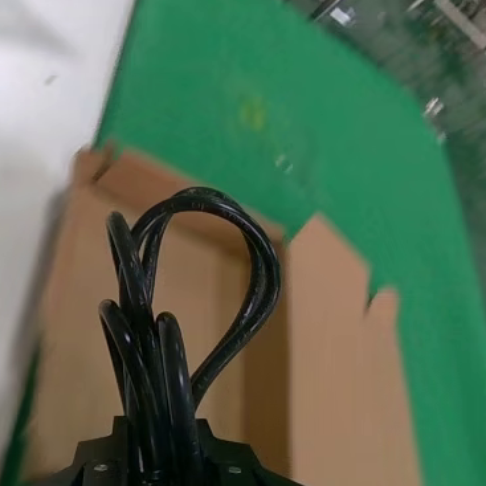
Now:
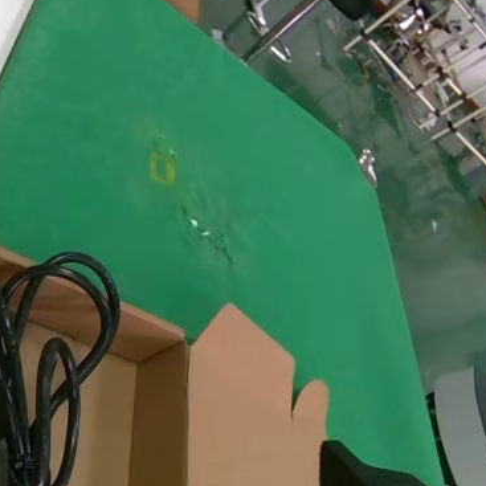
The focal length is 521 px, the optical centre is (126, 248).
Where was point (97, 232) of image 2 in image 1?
[206, 163]
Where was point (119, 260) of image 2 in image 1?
[225, 185]
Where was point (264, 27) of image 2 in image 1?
out of view
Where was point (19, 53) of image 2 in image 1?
[136, 23]
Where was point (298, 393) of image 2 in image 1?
[372, 300]
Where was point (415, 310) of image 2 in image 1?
[484, 274]
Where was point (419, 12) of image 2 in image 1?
out of view
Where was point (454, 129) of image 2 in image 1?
out of view
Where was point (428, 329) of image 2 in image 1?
out of view
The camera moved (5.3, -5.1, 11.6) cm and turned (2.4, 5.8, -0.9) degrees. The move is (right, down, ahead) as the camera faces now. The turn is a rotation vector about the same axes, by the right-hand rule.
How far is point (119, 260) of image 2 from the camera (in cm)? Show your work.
In image 1: (225, 185)
Lens distortion: small
With the camera's turn undone = (225, 185) rotated by (-2.4, -5.8, 0.9) degrees = (172, 209)
Shift in x = 172 - 119 = 53 px
Pixels from centre = 172 - 126 = 46 px
Depth = (focal length · move right - pixels from centre · move ahead) / shift = (521 · 5.3 - 46 · 11.6) / 53 = (2761.3 - 533.6) / 53 = 2227.7 / 53 = 42.0 cm
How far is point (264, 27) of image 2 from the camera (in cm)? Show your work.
In image 1: out of view, so can't triangulate
Depth ≈ 301.8 cm
